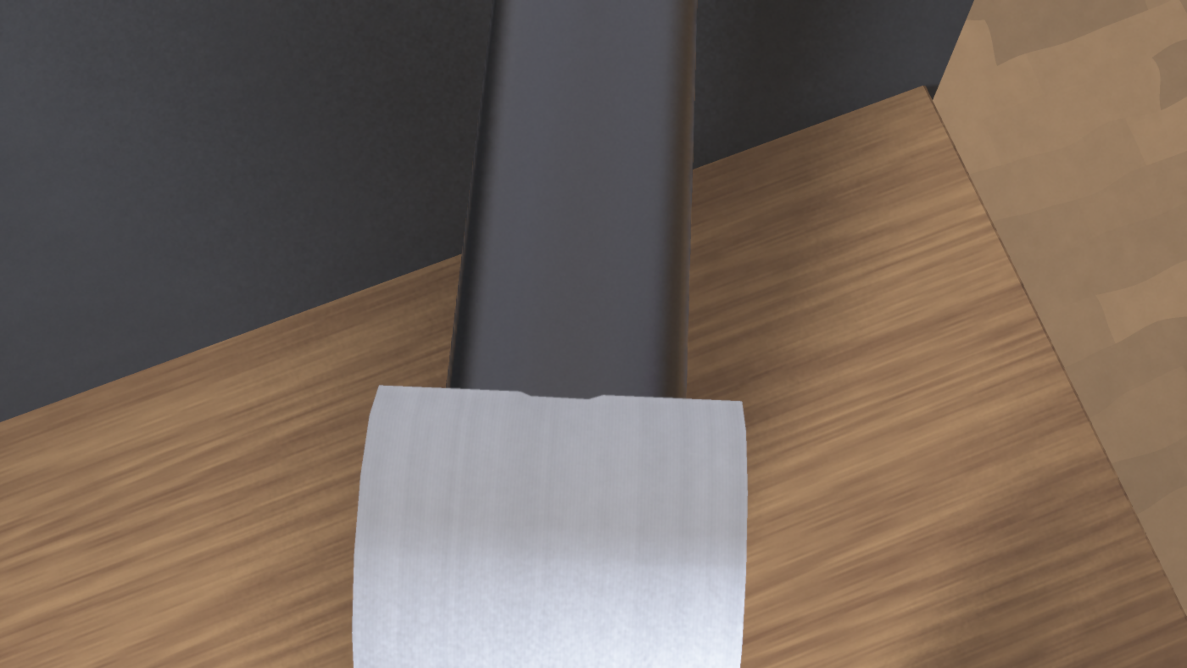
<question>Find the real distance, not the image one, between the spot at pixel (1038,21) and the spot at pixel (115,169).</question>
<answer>Approx. 57 inches</answer>
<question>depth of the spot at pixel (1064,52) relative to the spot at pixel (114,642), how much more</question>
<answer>Approx. 42 inches</answer>
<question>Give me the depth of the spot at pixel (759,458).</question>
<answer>Approx. 42 inches</answer>
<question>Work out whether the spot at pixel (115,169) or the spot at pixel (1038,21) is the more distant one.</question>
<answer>The spot at pixel (1038,21)</answer>
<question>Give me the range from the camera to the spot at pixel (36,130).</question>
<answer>Approx. 31 inches</answer>
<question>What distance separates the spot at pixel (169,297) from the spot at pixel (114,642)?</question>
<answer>Approx. 7 inches</answer>
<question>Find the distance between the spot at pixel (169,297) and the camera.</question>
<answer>Approx. 39 inches</answer>
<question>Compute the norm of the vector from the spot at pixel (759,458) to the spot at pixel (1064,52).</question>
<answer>Approx. 46 inches</answer>
